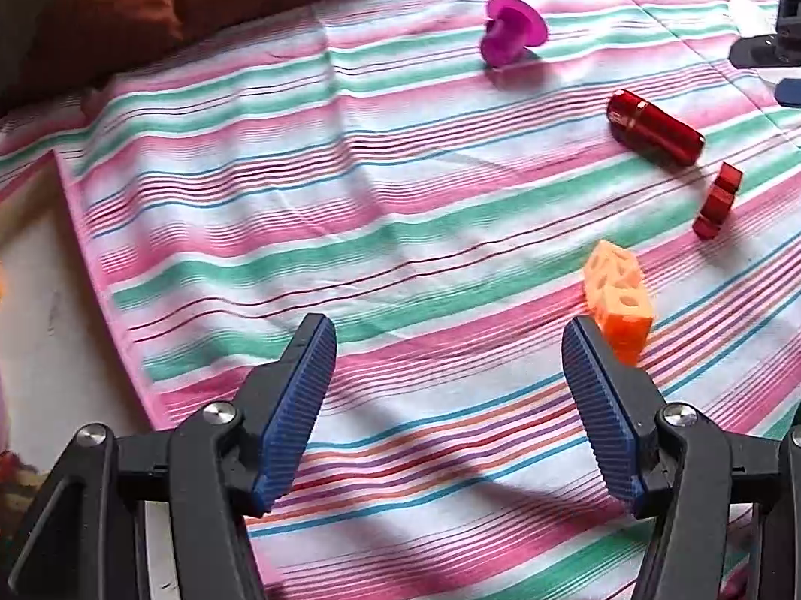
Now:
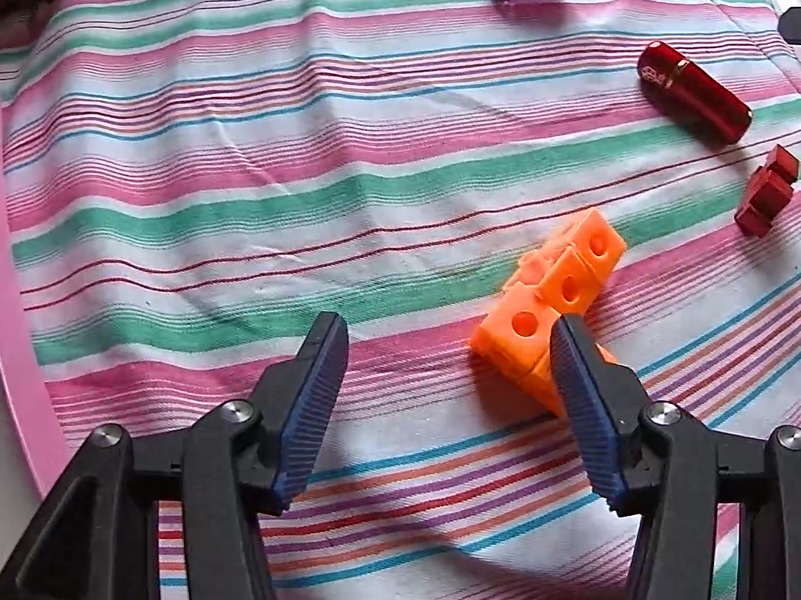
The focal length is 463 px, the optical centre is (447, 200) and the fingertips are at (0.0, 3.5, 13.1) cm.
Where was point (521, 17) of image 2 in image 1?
[509, 81]
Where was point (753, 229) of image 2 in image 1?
[705, 233]
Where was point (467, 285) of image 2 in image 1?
[478, 295]
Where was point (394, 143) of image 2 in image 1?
[417, 197]
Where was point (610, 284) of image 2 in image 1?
[588, 286]
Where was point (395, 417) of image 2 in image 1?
[433, 390]
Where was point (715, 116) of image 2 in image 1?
[672, 146]
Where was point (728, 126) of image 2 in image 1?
[684, 152]
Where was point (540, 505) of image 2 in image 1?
[548, 442]
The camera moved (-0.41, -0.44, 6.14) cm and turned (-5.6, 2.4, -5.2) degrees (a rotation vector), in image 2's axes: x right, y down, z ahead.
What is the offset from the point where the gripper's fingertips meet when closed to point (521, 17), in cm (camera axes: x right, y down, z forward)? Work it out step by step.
In image 1: (509, 81)
Lens distortion: too large to triangulate
Depth by eye ≈ 26.3 cm
Right of the camera ≈ 4.5 cm
Down from the camera ≈ -11.1 cm
From the fingertips = (right, down, depth) - fingertips = (4.5, -11.1, 26.3) - (0.0, 3.5, 13.1) = (4.5, -14.6, 13.2) cm
If I closed now, would that point be between the fingertips? no
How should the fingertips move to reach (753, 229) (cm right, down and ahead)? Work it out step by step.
In image 1: (705, 233)
Lens distortion: too large to triangulate
Depth by eye ≈ 17.5 cm
Right of the camera ≈ 13.8 cm
Down from the camera ≈ 1.3 cm
From the fingertips = (right, down, depth) - fingertips = (13.8, 1.3, 17.5) - (0.0, 3.5, 13.1) = (13.8, -2.2, 4.4) cm
If I closed now, would that point be between the fingertips? no
